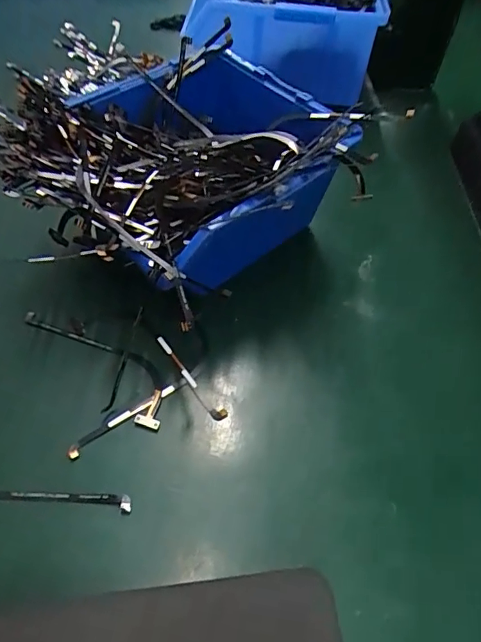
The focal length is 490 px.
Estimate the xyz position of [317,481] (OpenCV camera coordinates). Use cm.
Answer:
(3.1, 6.5, 20.0)

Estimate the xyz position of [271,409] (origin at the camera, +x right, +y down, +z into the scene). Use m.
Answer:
(0.014, 0.039, 0.217)

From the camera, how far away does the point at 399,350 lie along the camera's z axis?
241 mm

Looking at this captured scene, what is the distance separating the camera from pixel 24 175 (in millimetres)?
211

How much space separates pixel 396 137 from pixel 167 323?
0.777 ft

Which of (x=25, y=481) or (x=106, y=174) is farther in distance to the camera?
(x=106, y=174)

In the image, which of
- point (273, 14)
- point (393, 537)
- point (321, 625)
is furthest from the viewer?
point (273, 14)

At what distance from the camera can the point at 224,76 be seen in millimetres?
266

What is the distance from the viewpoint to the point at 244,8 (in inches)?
12.01

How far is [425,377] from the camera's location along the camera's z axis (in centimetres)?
23.1

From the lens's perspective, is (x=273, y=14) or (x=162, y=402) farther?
(x=273, y=14)

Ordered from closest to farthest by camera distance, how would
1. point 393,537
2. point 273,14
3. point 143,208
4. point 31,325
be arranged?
point 393,537
point 143,208
point 31,325
point 273,14

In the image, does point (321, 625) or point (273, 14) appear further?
point (273, 14)

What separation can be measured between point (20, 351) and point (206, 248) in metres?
0.107

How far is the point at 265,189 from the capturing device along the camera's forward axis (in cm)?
20.0

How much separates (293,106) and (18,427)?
7.73 inches

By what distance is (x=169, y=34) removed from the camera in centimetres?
39.7

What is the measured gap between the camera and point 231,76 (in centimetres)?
26.5

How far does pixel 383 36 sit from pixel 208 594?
32.5cm

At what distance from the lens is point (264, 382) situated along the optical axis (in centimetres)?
22.4

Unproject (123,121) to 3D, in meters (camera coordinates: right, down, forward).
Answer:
(-0.059, -0.100, 0.246)

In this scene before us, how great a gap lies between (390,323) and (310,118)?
109 millimetres

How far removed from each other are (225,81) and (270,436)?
0.189 metres
